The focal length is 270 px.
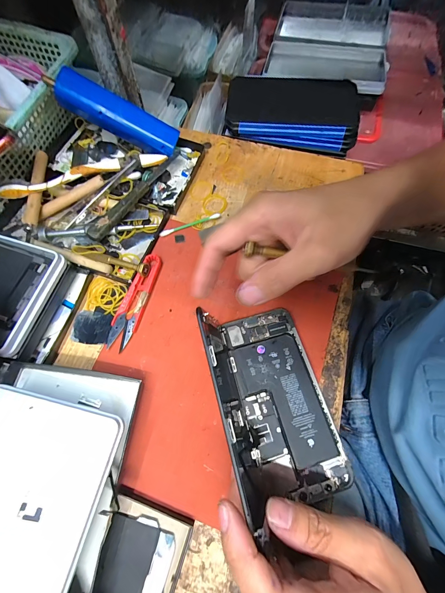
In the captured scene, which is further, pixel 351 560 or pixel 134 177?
pixel 134 177

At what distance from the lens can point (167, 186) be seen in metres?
0.33

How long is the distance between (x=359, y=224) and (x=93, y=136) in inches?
13.84

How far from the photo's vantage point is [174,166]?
0.34m

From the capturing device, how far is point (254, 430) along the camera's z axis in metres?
0.22

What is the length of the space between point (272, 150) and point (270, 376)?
0.950 feet

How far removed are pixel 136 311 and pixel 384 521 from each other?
369 millimetres

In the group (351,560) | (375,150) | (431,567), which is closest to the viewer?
(351,560)

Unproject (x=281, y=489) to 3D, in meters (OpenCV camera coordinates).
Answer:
(0.047, 0.153, 0.211)

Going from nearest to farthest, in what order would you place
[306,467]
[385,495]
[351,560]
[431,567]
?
1. [351,560]
2. [306,467]
3. [431,567]
4. [385,495]

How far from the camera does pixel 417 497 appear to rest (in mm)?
268

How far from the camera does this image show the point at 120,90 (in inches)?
11.94

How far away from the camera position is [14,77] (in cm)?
30.7

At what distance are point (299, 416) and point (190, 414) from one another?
9.6 centimetres

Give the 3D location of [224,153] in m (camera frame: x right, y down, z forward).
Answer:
(0.003, -0.188, 0.350)

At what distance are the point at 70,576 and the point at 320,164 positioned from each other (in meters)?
0.45

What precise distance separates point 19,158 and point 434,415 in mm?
504

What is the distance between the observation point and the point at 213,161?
34.5 centimetres

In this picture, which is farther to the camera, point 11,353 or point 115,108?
point 115,108

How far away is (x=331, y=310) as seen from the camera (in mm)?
275

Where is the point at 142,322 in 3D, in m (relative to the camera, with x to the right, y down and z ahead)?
(-0.079, 0.026, 0.262)

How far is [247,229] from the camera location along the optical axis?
185mm

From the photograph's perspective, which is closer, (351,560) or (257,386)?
(351,560)
